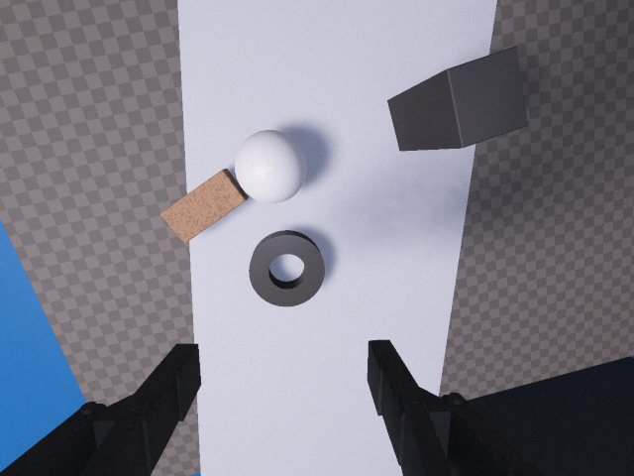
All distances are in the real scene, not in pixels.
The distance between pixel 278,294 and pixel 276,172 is 112 mm.
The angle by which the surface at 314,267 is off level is 0 degrees.
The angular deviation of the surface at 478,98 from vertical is 90 degrees.
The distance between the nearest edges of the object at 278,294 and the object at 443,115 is 110 mm.
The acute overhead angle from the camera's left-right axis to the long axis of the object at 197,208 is 34 degrees.
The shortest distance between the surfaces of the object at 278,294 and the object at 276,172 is 29 mm.
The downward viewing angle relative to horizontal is 75 degrees.
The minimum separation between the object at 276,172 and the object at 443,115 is 82 mm.
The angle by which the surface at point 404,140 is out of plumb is 0 degrees.
